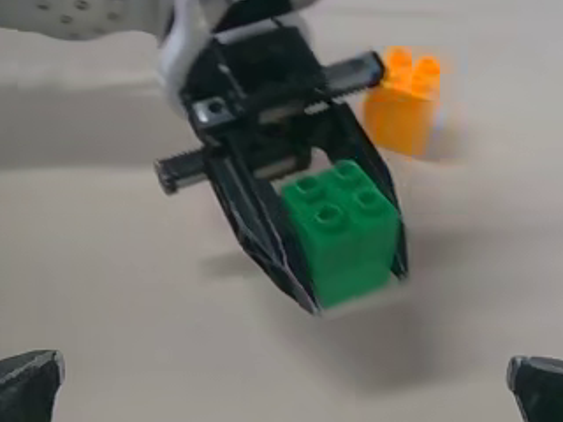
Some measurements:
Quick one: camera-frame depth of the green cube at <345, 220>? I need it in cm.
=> The green cube at <345, 220> sits about 24.7 cm away.
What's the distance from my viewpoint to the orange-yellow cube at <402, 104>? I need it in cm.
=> Looks like 32.9 cm.
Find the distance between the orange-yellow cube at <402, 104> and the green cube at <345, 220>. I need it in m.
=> They're about 0.111 m apart.
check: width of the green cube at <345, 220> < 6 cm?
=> yes
